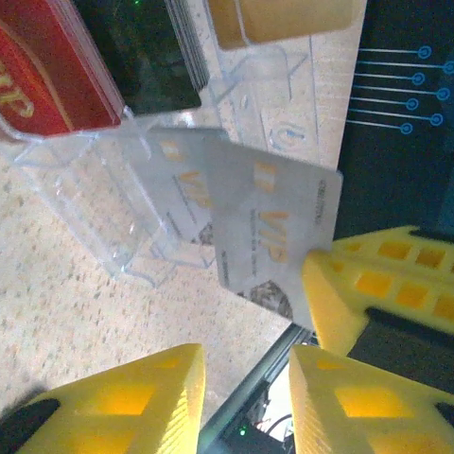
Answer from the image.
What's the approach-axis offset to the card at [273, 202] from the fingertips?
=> Roughly 5.6 centimeters.
